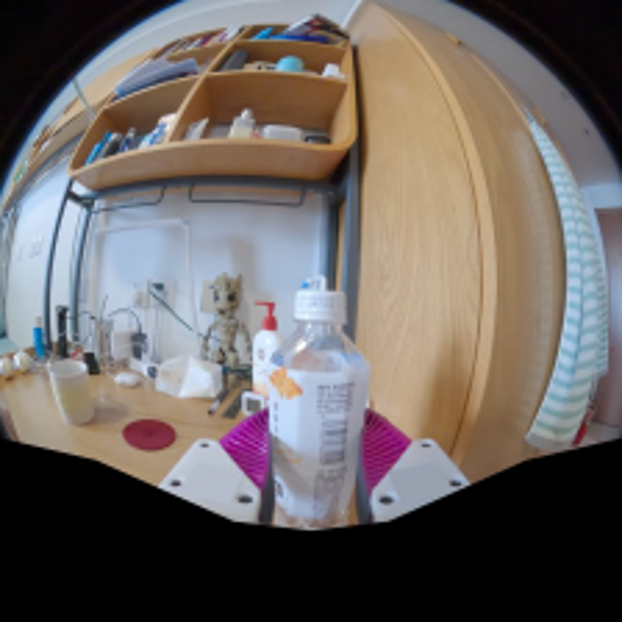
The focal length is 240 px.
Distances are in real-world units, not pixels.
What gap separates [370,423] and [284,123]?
832 millimetres

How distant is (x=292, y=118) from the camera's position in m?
0.578

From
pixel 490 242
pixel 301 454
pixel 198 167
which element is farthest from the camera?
pixel 198 167

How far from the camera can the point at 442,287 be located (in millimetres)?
236

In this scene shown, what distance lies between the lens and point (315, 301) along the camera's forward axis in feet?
0.368

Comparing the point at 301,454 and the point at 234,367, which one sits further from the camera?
the point at 234,367

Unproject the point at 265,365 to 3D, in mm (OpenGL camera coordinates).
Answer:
(-86, -100, -425)

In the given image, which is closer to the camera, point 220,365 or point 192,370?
point 192,370

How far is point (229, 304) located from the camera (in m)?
0.486

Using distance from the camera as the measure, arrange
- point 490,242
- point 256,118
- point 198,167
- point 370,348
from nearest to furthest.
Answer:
point 490,242 < point 370,348 < point 198,167 < point 256,118

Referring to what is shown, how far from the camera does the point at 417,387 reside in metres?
0.268

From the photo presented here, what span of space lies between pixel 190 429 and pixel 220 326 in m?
0.250

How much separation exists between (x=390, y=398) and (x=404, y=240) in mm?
232

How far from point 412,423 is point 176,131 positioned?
27.22 inches

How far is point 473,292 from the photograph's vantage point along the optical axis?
0.189m

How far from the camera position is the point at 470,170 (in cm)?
17.2

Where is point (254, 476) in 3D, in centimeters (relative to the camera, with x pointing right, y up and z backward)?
(-2.2, -6.2, -7.3)

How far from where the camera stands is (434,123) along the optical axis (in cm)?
20.7

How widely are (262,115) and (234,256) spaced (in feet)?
1.535

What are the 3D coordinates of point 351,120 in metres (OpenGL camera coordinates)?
(0.085, 0.417, -0.408)

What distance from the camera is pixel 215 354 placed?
51.4 centimetres

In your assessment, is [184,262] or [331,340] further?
[184,262]
